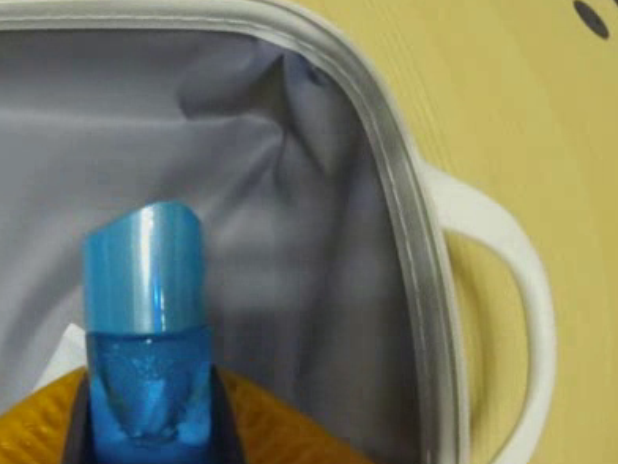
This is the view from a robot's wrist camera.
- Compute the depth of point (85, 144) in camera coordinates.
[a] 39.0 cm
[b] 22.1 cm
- b
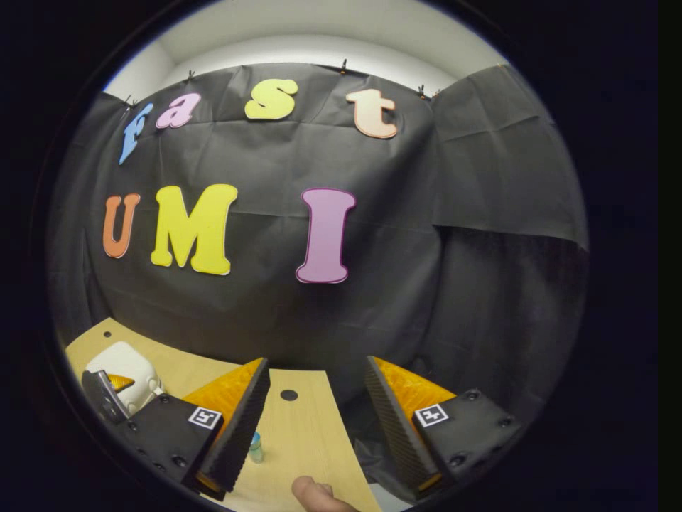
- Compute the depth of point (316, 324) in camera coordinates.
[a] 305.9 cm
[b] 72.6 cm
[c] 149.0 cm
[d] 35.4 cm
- b
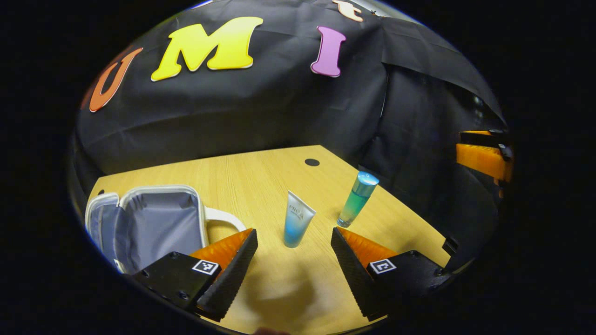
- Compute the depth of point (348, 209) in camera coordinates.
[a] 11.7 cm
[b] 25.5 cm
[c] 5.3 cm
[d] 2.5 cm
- b
